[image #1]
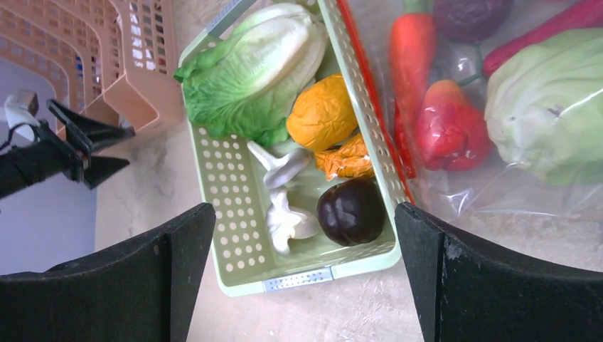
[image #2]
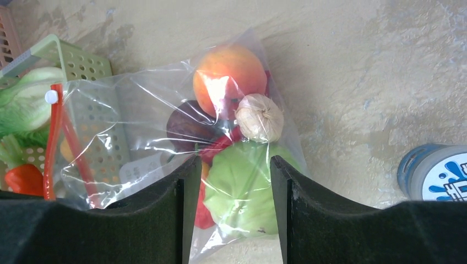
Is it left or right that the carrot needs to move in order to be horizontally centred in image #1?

Left.

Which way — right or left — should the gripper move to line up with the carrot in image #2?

Left.

